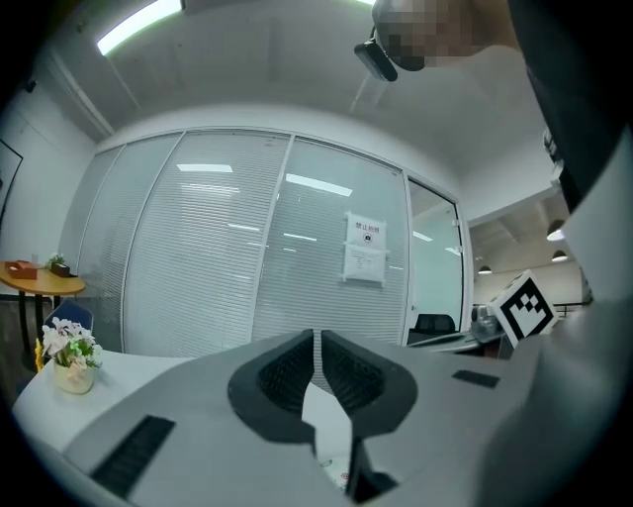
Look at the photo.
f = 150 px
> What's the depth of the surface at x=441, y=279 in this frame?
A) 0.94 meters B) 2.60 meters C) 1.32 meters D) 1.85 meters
C
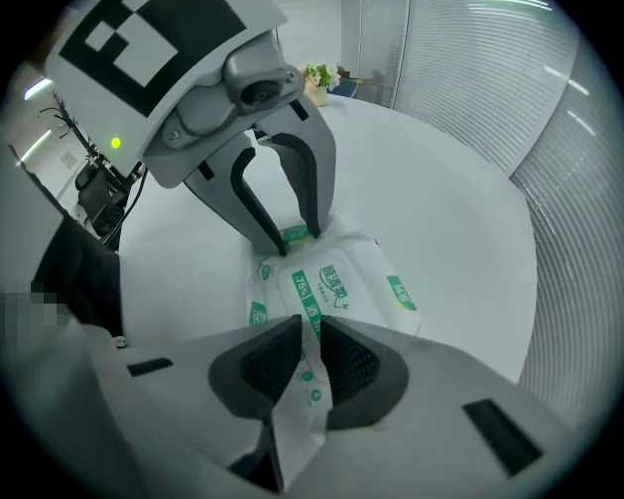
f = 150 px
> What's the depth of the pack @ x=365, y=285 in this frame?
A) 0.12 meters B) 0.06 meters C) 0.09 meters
A
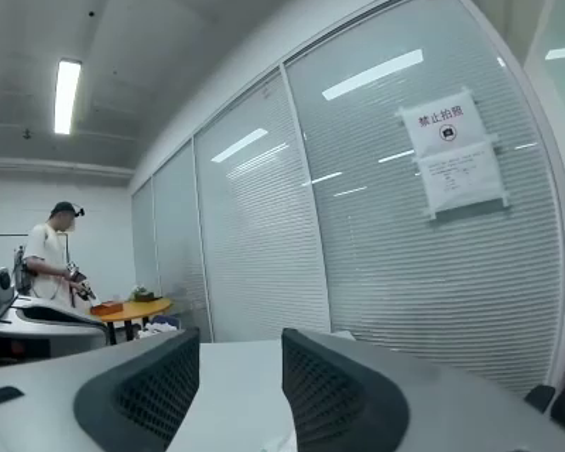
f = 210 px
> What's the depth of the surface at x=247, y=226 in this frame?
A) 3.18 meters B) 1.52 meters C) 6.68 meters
B
